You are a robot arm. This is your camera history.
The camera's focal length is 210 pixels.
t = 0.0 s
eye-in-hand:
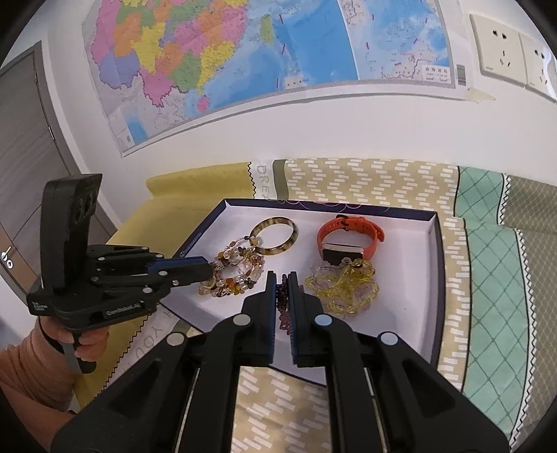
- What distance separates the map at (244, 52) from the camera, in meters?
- around 0.247 m
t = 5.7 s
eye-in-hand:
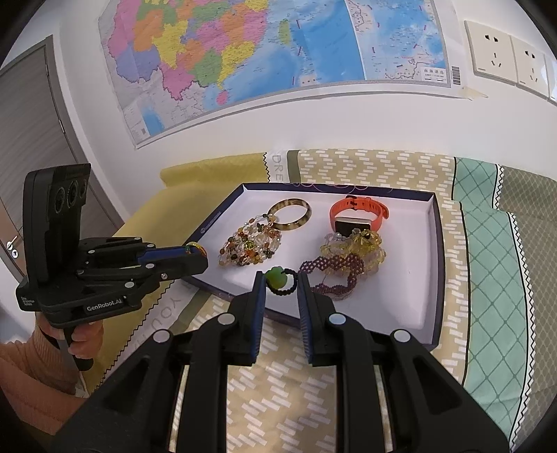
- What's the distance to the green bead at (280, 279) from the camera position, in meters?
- around 0.128 m
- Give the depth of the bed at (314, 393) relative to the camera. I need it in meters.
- around 0.127 m
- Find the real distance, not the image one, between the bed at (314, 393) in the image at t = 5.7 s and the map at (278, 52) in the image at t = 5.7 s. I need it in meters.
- around 0.439 m
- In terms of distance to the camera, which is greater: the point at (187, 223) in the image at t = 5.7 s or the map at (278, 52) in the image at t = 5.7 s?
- the point at (187, 223) in the image at t = 5.7 s
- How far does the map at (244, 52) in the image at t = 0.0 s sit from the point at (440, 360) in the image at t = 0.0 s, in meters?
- around 0.436 m
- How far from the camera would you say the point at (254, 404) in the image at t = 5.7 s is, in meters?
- around 0.129 m
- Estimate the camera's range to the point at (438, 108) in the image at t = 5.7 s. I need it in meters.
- around 0.217 m
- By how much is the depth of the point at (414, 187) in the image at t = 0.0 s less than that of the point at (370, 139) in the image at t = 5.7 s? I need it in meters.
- 0.051 m
